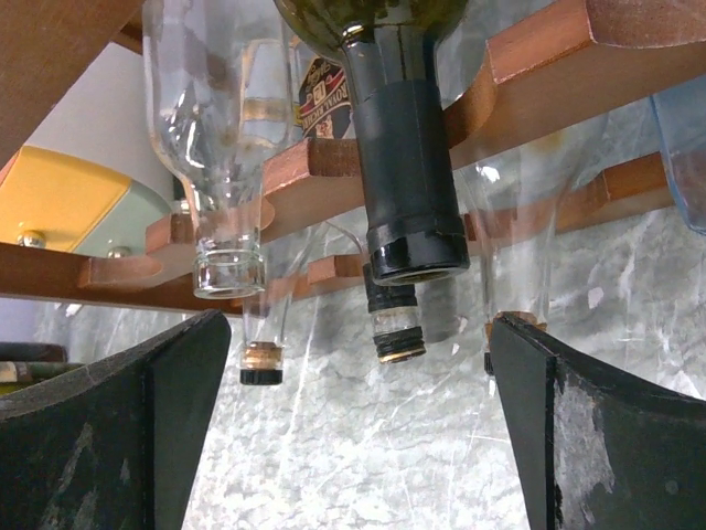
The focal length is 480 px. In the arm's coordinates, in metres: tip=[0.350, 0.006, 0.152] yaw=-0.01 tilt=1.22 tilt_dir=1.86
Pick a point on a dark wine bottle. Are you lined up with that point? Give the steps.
Dark wine bottle: at (380, 35)
Where the gripper would land if it went straight down: (536, 348)
Offset right in the picture: about 0.020 m (as if seen from straight overhead; perspective puts the point's pixel left of the landing spot)
Offset up in the picture: about 0.085 m
Picture right, in the arm's axes = (cos(yaw), sin(yaw)) = (cos(-0.01), sin(-0.01)) = (1.000, -0.010)
Picture up, in the arm's axes = (-sin(yaw), cos(yaw)) = (0.010, 1.000)
Move = offset right * picture right + offset up * picture up = 0.020 * (1.000, -0.010) + 0.085 * (0.010, 1.000) = (0.021, 0.085) m
New position = tip + move = (0.350, 0.006) + (0.021, 0.085) = (0.371, 0.091) m
Distance to move = sqrt(0.021^2 + 0.085^2) = 0.088 m
Lined up (within 0.02 m)? 0.088 >= 0.02, so no
